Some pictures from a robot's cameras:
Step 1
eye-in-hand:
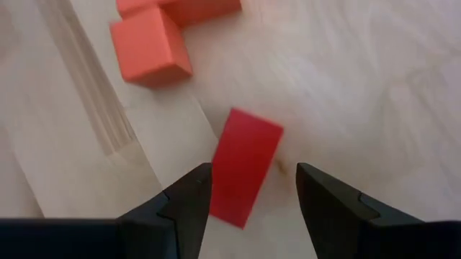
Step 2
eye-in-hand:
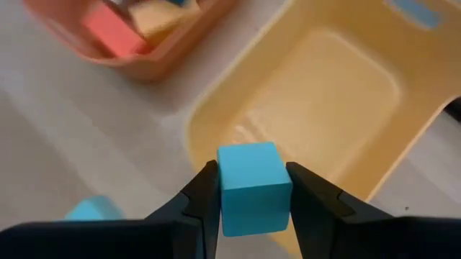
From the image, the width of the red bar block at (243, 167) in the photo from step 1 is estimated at 2.9 centimeters.
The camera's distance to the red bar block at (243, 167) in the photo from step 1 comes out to 12.3 centimeters.
